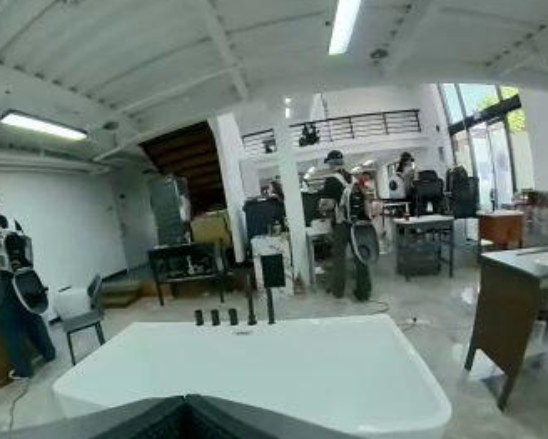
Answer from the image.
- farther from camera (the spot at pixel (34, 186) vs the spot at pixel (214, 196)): The spot at pixel (214, 196)
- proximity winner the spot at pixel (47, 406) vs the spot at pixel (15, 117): The spot at pixel (47, 406)
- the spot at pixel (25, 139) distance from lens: 2.67 m
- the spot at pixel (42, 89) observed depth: 1.89 m
